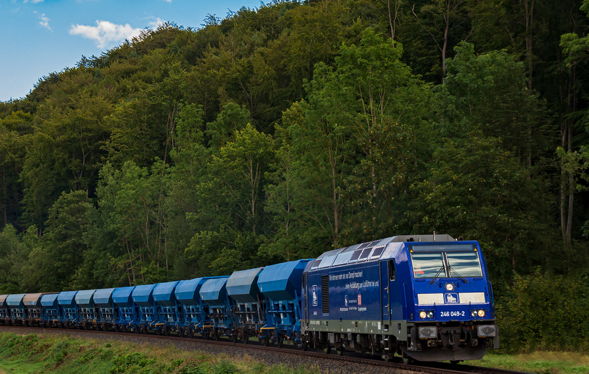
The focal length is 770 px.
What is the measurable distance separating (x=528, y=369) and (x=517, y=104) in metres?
31.5

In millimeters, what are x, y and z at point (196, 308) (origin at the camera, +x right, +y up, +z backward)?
(-6588, -8121, -51105)

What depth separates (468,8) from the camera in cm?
7246

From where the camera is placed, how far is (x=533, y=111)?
2194 inches

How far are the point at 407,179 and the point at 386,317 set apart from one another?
2714 cm

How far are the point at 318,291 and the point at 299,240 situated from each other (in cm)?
2962

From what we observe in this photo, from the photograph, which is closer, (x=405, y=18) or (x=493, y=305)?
(x=493, y=305)

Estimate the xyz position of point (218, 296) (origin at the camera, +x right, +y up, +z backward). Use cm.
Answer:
(-467, -671, -4693)

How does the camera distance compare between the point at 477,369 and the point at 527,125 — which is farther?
the point at 527,125

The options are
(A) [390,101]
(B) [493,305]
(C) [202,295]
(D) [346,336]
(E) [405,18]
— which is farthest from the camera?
(E) [405,18]

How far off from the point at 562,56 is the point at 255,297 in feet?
109

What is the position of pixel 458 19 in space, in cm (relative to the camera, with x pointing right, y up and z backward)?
(1553, 1598, -7611)

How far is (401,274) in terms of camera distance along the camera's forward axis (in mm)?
26121

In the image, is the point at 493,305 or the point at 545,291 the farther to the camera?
the point at 545,291

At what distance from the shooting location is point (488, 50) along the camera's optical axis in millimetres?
66974

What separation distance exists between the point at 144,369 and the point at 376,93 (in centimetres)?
3597

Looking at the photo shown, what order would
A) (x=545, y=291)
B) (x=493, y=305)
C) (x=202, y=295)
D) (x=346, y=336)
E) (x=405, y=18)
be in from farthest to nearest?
1. (x=405, y=18)
2. (x=202, y=295)
3. (x=545, y=291)
4. (x=346, y=336)
5. (x=493, y=305)

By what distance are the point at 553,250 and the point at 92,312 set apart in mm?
38584

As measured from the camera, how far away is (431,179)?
48.1 meters

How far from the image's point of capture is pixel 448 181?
4563cm

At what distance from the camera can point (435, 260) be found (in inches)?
1031

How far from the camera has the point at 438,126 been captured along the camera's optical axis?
190 feet

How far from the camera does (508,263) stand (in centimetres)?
4592
